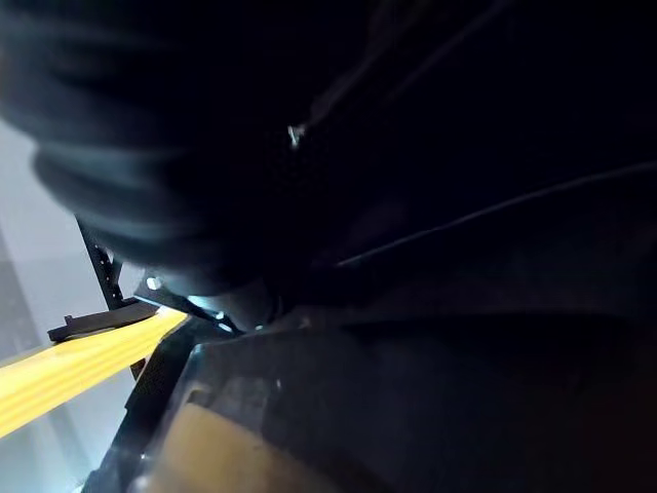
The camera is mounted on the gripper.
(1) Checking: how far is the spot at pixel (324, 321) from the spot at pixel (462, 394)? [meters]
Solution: Around 0.046 m, point to point.
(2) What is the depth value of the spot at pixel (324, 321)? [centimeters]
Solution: Close to 10.9 cm.
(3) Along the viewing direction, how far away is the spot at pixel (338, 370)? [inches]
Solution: Close to 4.0 in.
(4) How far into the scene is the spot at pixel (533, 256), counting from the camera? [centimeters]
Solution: The depth is 7.5 cm.
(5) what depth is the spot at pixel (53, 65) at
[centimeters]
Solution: Somewhere near 4.4 cm.
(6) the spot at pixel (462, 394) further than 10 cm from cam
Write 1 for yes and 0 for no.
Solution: 0
